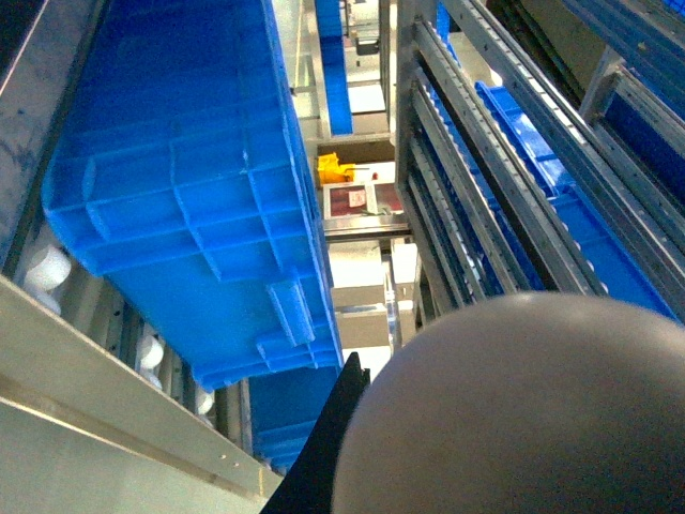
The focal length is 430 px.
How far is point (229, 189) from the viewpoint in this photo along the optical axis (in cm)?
27.8

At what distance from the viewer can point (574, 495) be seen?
0.187ft

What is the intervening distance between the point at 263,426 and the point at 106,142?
21.35 inches

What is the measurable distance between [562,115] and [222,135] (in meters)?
0.445

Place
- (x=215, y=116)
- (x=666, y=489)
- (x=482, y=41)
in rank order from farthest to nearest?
(x=482, y=41) → (x=215, y=116) → (x=666, y=489)

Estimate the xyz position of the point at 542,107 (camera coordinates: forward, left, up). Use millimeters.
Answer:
(562, -250, 209)

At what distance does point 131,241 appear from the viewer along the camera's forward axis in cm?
29.0

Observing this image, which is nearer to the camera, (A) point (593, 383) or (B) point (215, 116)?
(A) point (593, 383)

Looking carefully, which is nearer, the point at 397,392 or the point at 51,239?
the point at 397,392

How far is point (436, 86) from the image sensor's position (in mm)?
1027

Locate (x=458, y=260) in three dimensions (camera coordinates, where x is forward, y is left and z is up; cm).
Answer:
(115.2, -28.5, 1.5)

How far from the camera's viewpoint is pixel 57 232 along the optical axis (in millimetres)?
263

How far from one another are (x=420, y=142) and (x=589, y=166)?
770 millimetres

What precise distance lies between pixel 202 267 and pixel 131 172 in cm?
8.2

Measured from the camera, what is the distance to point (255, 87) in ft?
1.086

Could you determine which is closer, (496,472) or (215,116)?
(496,472)

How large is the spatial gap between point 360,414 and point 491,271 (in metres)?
0.901

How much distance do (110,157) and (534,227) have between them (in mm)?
592

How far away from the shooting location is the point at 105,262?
0.973 ft

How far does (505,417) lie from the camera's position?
6.4 cm

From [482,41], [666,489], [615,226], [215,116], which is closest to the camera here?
[666,489]

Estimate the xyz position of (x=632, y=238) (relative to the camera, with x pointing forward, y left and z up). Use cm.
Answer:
(46.9, -30.8, 3.1)

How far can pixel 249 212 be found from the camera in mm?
280
